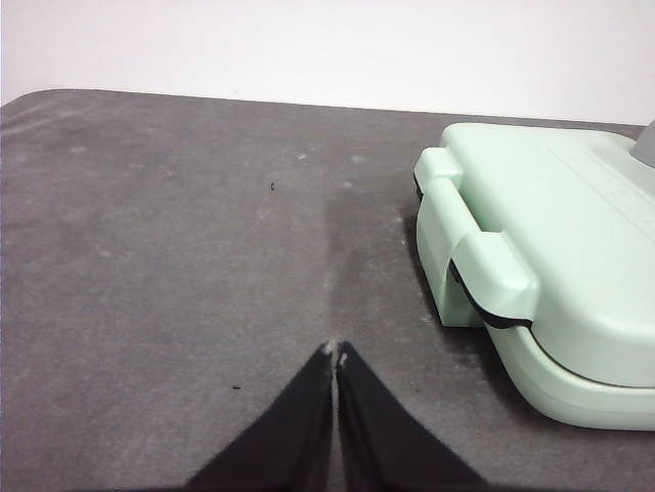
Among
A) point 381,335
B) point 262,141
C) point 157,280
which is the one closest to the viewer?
point 381,335

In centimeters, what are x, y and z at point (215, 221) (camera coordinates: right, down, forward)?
(-10.1, -2.1, 39.0)

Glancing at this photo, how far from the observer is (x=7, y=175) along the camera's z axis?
428 mm

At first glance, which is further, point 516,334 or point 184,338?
point 184,338

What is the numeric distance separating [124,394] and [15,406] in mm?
51

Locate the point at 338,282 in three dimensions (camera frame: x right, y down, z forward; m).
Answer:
(0.002, 0.026, 0.336)

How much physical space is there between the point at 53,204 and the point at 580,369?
40.2 centimetres

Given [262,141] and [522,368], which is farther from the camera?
[262,141]

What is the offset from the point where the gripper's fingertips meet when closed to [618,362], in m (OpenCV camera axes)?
(0.117, 0.019, 0.071)

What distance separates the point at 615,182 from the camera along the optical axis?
300 millimetres

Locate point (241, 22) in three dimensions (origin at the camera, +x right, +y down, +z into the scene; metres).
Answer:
(-0.125, -0.297, 0.619)

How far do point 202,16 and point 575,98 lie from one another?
0.552 meters

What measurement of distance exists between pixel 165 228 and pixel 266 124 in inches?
10.67

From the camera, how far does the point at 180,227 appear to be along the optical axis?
38.0 centimetres

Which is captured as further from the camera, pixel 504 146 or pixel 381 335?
pixel 504 146

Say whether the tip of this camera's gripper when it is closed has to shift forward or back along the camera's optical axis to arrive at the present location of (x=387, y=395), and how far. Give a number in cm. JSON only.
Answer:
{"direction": "back", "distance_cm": 3.1}

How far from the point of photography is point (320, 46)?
64.2cm

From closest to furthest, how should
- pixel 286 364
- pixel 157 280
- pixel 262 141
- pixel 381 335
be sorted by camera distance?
1. pixel 286 364
2. pixel 381 335
3. pixel 157 280
4. pixel 262 141

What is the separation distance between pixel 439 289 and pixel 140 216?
0.822 feet

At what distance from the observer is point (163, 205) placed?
0.406 metres

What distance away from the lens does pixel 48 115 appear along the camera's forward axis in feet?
1.856

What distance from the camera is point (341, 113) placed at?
0.663 meters

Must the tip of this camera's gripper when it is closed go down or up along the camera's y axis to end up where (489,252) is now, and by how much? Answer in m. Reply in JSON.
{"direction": "up", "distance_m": 0.026}

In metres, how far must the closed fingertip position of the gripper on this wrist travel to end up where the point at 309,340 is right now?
0.166

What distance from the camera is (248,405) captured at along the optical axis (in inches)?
9.62

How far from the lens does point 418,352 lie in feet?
0.937

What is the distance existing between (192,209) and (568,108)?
601 millimetres
